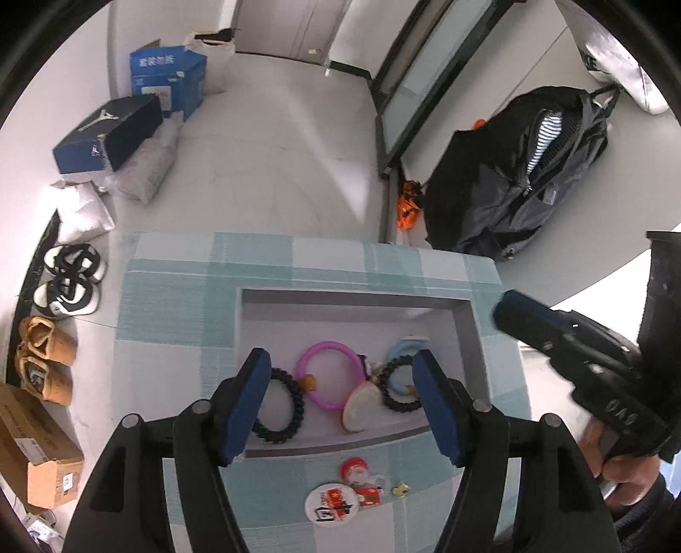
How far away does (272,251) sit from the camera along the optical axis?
0.741 ft

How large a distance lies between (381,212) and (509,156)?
25.90 inches

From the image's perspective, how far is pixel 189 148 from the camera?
0.766m

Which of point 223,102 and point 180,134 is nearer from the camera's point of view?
point 180,134

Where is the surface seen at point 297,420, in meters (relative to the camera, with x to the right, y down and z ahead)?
(-0.031, 0.093, 0.169)

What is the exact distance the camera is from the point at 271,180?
32.53 inches

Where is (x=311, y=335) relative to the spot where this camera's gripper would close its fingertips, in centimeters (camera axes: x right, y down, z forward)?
(-2.3, 0.2, 7.5)

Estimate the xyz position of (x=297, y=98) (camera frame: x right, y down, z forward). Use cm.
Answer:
(-23.4, -105.8, 115.2)

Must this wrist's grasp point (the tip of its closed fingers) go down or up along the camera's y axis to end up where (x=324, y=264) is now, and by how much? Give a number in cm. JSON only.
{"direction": "up", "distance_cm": 5.8}

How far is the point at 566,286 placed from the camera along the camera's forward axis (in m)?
0.347

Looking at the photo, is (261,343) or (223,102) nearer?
(261,343)

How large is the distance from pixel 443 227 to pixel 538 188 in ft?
0.718

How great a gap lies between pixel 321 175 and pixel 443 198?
559 mm

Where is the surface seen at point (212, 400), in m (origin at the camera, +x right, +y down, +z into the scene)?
(-0.044, 0.038, 0.077)

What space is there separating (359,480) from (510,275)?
515mm

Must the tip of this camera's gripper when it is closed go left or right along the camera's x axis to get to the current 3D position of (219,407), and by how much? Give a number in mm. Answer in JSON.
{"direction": "left", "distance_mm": 39}

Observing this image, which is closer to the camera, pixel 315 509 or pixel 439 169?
pixel 315 509

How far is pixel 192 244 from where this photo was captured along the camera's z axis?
0.201 metres

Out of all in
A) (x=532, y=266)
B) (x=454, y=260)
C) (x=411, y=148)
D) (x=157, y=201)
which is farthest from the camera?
(x=411, y=148)

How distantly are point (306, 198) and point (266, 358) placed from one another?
81.2 cm

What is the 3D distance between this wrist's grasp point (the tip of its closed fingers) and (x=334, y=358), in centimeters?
7.5

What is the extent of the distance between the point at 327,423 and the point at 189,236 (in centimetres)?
19.6

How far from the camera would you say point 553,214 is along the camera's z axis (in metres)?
0.373

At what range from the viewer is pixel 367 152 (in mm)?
1088

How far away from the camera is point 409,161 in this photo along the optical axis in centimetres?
91.0

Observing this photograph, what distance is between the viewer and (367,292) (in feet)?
0.559

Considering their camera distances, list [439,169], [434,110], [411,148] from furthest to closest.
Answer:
[411,148], [434,110], [439,169]
